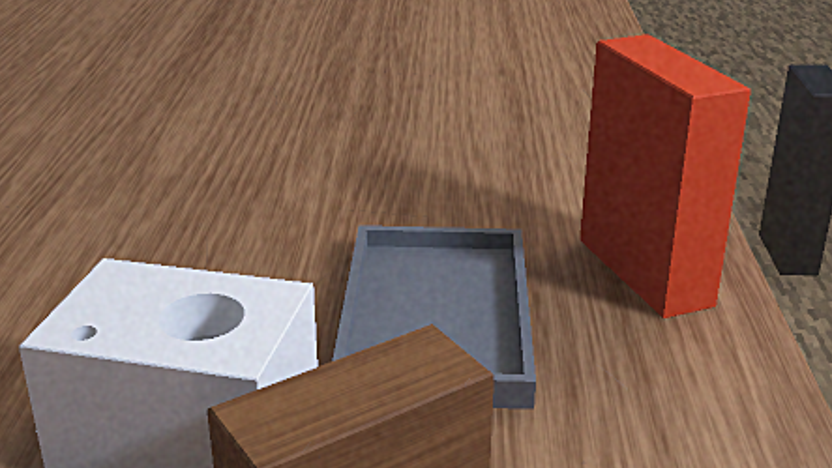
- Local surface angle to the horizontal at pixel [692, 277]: 90 degrees
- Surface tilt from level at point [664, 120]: 90 degrees
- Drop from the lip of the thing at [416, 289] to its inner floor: 8 mm
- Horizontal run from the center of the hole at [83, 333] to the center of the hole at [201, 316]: 35 mm
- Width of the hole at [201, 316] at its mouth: 26 mm
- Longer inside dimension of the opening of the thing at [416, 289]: 100 mm
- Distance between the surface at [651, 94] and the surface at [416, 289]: 119 mm
